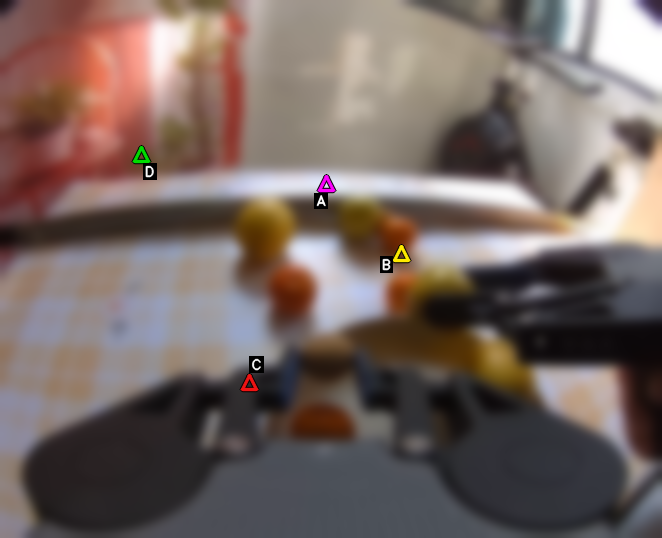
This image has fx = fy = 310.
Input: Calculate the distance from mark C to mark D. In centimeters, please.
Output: 93.8 cm
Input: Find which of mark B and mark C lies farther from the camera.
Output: mark B
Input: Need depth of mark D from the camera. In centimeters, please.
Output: 75.6 cm
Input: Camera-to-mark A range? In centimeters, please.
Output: 43.6 cm
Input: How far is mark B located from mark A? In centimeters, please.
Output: 17.3 cm
